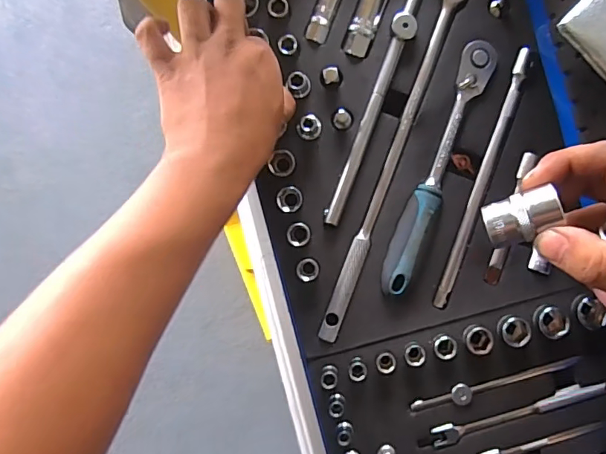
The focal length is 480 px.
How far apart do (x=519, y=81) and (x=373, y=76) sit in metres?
0.137

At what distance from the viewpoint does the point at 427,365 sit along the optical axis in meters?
0.427

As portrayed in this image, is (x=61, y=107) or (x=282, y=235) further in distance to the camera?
(x=61, y=107)

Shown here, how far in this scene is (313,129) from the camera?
430mm

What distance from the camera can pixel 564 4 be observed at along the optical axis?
333mm

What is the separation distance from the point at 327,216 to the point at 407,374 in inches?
6.27

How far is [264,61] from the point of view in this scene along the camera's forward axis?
0.344 meters

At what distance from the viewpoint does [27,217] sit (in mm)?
1409

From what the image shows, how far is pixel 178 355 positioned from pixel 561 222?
113.7 centimetres

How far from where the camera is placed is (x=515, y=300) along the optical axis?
429 mm

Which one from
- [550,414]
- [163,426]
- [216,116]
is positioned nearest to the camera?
[216,116]

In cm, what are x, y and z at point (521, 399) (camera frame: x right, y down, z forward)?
(20.2, 15.8, 42.7)

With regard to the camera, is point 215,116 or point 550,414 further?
point 550,414

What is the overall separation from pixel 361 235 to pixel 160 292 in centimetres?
19.6

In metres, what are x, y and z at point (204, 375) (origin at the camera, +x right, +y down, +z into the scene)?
(-0.240, 0.380, 1.314)

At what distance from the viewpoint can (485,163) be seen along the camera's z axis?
427 millimetres

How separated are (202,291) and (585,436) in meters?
0.992

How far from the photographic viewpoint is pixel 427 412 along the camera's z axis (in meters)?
0.435

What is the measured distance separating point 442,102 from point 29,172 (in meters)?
1.263

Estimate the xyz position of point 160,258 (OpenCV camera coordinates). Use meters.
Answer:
(-0.078, 0.017, 0.290)

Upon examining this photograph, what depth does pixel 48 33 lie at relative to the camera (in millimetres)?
1339

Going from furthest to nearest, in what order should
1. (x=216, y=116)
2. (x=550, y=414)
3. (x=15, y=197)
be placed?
(x=15, y=197) > (x=550, y=414) > (x=216, y=116)
